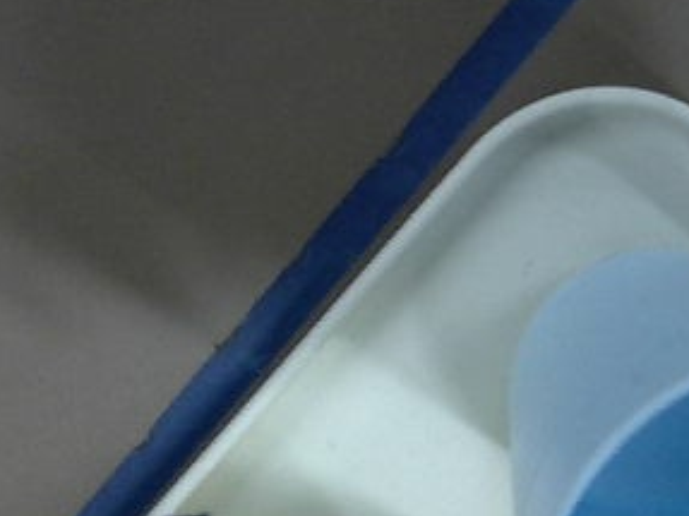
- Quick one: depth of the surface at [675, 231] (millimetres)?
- 218 millimetres.
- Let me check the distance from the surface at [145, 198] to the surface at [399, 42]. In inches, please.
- It's about 2.2 inches.
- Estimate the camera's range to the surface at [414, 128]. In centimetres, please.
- Around 21.4 centimetres.
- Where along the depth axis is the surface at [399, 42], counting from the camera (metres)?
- It's about 0.209 metres away.
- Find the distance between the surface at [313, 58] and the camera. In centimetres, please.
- Maybe 21.0 centimetres.
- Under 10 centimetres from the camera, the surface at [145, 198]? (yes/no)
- No
